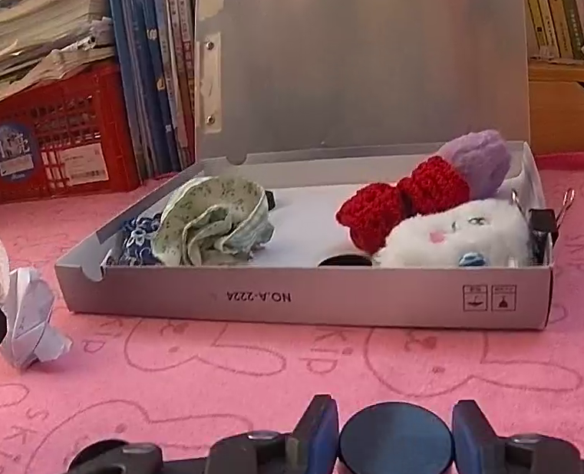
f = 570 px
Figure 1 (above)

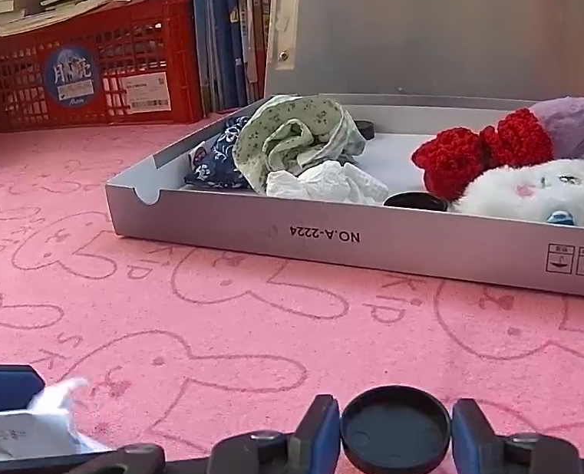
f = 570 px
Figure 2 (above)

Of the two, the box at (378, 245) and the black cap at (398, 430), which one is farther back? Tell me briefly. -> I think the box.
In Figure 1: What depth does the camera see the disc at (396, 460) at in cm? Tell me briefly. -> The disc at (396, 460) sits about 11.0 centimetres away.
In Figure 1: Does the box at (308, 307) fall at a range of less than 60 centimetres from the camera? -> Yes
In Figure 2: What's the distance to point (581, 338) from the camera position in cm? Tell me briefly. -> 21.2 centimetres, roughly.
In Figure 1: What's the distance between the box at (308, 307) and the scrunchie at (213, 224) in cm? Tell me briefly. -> It's about 7.8 centimetres.
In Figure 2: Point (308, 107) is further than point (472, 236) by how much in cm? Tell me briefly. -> Approximately 11.5 centimetres.
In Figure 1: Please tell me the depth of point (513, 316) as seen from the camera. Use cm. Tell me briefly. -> Its depth is about 26.1 centimetres.
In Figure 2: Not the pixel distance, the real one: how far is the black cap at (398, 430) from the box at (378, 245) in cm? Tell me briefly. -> 13.1 centimetres or so.
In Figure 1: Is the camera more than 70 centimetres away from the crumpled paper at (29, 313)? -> No
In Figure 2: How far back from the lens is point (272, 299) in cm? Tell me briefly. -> Depth: 26.7 centimetres.
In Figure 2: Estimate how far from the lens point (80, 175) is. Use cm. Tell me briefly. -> Looks like 48.2 centimetres.
